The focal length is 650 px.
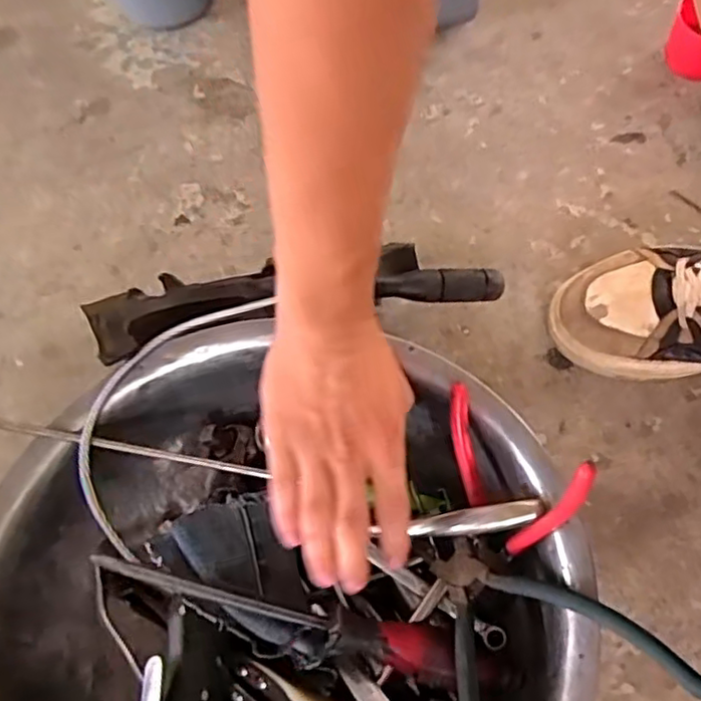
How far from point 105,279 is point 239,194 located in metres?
0.137

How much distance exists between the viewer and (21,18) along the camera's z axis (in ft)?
2.441

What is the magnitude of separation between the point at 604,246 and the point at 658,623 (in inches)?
12.77

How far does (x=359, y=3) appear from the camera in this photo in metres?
0.275

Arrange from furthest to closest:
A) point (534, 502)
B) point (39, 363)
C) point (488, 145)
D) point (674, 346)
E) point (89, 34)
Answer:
point (89, 34) → point (488, 145) → point (39, 363) → point (674, 346) → point (534, 502)

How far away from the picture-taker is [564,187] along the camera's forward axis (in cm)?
59.8

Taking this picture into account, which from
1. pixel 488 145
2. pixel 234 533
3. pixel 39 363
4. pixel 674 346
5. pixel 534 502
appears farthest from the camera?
pixel 488 145

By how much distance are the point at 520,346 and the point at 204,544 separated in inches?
11.63

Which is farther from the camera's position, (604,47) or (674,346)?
(604,47)

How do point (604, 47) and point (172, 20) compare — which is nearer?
point (604, 47)

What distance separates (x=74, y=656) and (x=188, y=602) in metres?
0.120

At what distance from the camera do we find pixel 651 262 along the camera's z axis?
1.632 ft

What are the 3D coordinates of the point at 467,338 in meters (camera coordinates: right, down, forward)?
(0.103, -0.008, 0.547)

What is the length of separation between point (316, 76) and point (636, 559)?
38.5 centimetres

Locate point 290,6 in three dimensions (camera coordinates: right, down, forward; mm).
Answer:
(-19, -128, 273)

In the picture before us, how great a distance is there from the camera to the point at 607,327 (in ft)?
1.602

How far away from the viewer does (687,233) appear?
0.558 m

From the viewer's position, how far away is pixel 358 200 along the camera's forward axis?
0.331 m

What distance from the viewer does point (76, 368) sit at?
1.914ft

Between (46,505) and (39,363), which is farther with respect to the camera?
(39,363)

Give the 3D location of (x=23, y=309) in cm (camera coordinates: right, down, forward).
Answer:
(-26.2, -2.7, 59.9)

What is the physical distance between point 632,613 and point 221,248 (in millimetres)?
454

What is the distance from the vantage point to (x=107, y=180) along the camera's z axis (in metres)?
0.650
